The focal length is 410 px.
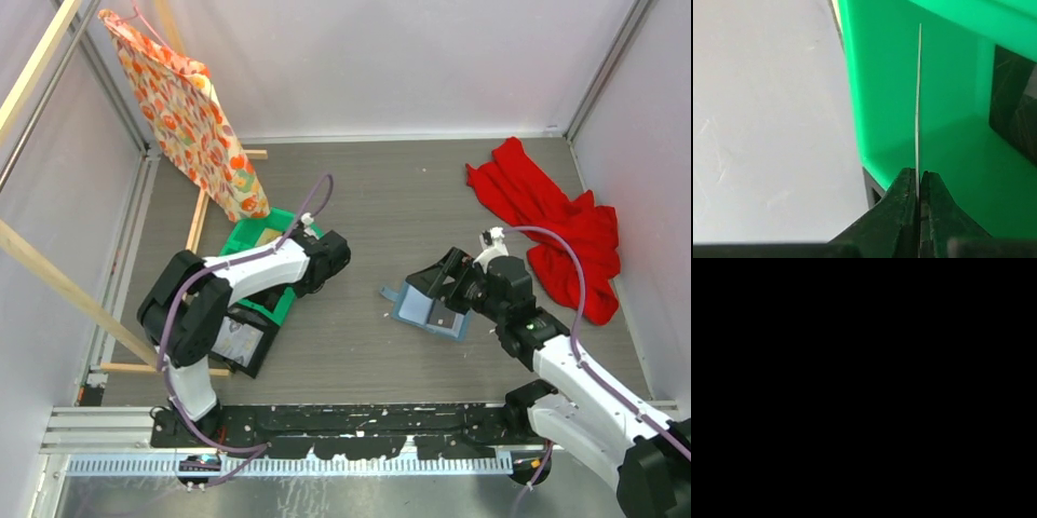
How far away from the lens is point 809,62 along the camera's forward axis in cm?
50.5

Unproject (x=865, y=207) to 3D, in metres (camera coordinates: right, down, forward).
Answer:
(0.002, 0.109, 0.571)

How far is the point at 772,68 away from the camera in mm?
491

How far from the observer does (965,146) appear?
22.6 cm

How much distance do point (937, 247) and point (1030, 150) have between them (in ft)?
0.48

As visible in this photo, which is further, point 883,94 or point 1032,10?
point 883,94

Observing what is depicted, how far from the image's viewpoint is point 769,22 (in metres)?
0.48

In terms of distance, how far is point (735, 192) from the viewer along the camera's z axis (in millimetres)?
503

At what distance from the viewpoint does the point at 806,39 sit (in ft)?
1.63

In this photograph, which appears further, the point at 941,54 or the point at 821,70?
the point at 821,70

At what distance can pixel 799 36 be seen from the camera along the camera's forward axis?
1.620 ft

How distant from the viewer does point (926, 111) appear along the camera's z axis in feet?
0.75

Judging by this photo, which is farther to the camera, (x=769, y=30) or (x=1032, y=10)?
(x=769, y=30)

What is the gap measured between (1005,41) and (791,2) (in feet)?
1.38

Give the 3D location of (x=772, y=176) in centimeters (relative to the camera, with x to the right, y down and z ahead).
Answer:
(-11.0, 5.8, 51.7)

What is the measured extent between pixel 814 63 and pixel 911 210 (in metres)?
0.42

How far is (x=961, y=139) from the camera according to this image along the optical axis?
0.756 ft

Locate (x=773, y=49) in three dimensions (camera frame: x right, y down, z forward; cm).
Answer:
(-10.2, -9.1, 48.6)

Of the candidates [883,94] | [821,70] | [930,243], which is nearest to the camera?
[930,243]

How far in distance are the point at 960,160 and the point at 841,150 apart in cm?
33.8

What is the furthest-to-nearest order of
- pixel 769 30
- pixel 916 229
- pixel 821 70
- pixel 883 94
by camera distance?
pixel 821 70 > pixel 769 30 > pixel 883 94 > pixel 916 229

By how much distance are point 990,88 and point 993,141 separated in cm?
3.0
